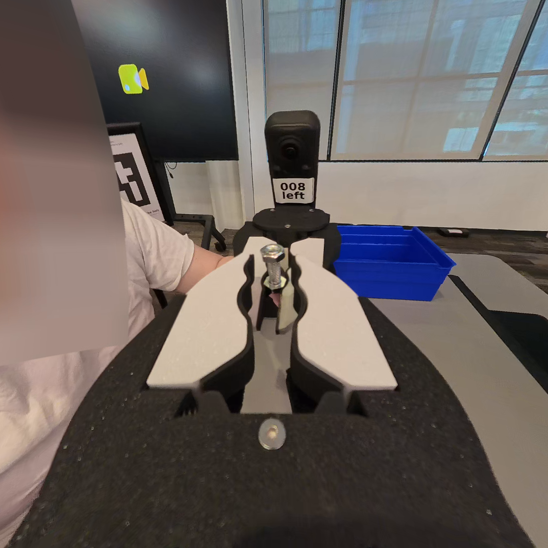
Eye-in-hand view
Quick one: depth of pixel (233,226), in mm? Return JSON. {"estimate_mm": 2940}
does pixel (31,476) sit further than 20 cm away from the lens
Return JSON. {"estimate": true}
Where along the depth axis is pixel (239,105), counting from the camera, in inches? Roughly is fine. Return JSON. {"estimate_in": 87}
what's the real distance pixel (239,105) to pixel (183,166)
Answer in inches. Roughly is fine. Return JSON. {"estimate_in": 42}
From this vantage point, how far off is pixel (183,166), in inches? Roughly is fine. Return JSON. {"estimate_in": 114}
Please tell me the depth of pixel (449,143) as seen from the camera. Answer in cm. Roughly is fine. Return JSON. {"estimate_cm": 240}
